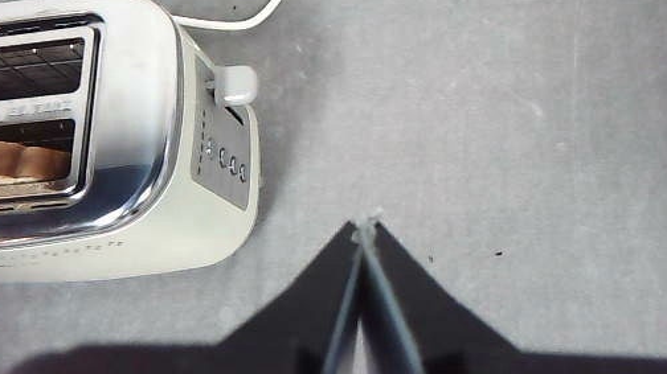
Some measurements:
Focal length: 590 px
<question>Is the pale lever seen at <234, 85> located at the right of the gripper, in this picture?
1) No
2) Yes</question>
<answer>1) No</answer>
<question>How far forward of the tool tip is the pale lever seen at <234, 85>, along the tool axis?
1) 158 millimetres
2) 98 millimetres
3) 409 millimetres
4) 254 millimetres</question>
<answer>4) 254 millimetres</answer>
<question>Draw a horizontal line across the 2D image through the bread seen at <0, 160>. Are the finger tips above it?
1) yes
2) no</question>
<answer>2) no</answer>
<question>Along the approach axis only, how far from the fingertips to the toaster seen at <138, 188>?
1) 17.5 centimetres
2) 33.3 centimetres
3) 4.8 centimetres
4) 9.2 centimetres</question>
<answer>1) 17.5 centimetres</answer>
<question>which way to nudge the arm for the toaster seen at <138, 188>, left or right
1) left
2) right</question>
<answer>1) left</answer>
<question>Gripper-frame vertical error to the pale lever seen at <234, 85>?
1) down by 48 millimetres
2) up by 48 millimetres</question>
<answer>1) down by 48 millimetres</answer>
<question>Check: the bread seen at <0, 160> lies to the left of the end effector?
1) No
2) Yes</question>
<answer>2) Yes</answer>
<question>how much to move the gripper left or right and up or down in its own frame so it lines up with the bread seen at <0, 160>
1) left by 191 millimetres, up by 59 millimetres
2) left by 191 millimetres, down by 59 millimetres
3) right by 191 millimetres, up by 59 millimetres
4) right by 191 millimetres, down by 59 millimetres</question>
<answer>2) left by 191 millimetres, down by 59 millimetres</answer>
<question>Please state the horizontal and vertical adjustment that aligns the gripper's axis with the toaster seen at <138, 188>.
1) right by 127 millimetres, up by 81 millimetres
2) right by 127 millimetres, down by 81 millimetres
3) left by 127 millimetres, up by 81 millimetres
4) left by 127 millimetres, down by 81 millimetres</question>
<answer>4) left by 127 millimetres, down by 81 millimetres</answer>
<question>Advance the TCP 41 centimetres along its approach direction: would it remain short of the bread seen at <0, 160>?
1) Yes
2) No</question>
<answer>2) No</answer>
